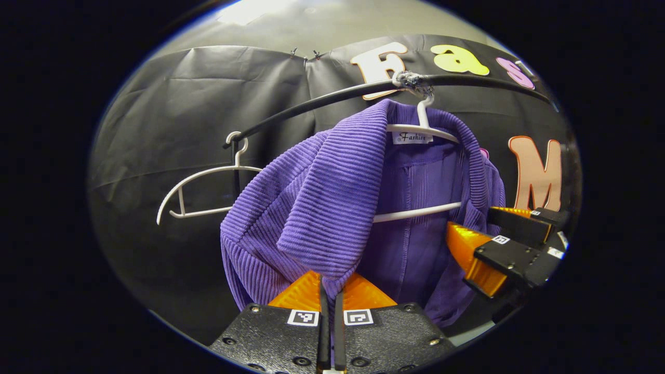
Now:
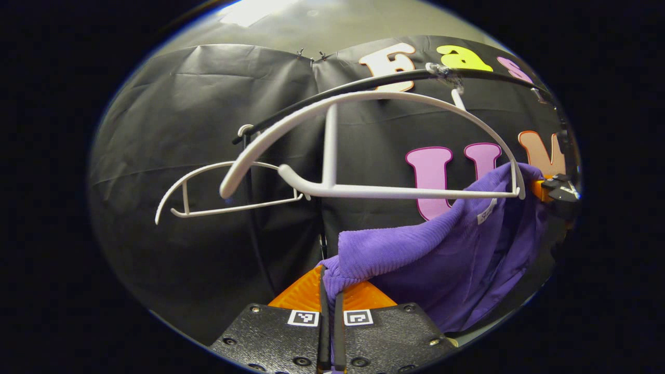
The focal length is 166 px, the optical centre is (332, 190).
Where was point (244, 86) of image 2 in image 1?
[236, 89]
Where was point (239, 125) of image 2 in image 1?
[227, 132]
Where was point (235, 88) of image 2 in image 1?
[226, 91]
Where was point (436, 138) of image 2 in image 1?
hidden
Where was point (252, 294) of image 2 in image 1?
hidden
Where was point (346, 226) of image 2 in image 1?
hidden
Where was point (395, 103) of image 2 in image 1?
hidden
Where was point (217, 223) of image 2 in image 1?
[211, 220]
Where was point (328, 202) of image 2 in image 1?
hidden
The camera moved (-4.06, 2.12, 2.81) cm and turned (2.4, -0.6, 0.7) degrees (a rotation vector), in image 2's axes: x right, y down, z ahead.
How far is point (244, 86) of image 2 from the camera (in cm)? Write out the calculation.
Same point in image 1: (236, 89)
Lens distortion: too large to triangulate
Estimated depth ≈ 40.5 cm
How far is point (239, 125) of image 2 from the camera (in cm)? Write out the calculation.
Same point in image 1: (227, 132)
Lens distortion: too large to triangulate
Estimated depth ≈ 39.6 cm
